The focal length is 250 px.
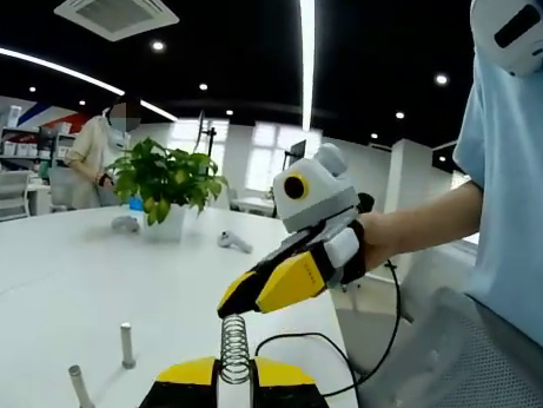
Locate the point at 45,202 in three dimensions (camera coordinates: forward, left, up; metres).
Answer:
(2.052, 2.637, 0.158)

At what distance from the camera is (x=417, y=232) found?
0.270 m

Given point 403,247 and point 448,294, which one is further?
point 403,247

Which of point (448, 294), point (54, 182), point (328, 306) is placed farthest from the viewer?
point (54, 182)

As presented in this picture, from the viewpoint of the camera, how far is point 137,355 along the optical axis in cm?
22.2

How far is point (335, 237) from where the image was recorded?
0.585 ft

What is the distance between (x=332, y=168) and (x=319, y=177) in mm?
29

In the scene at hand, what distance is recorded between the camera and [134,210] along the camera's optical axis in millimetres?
1262

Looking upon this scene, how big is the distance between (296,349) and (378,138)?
567.8cm

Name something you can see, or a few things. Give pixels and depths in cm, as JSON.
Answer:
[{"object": "spring", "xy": [234, 346], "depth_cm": 12.2}]

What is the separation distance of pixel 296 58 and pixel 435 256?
3242 mm

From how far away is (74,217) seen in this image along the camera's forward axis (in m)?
0.852

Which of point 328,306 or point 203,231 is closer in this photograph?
point 328,306

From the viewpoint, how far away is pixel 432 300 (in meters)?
0.233

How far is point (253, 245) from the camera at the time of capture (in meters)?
0.928

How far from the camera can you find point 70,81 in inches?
144.55

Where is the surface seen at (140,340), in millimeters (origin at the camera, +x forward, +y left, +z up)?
(252, 167, -172)

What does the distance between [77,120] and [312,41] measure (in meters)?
5.478
